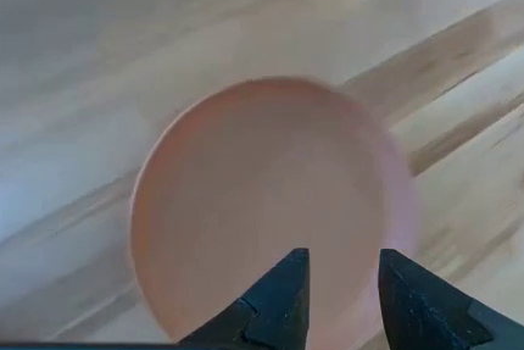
1. What's the forward offset of the pale peach-topped plate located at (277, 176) from the fingertips along the tool axis? (in metres) Digits only.
0.151
2. lateral offset of the pale peach-topped plate from the gripper fingers? (in metres)
0.034 left
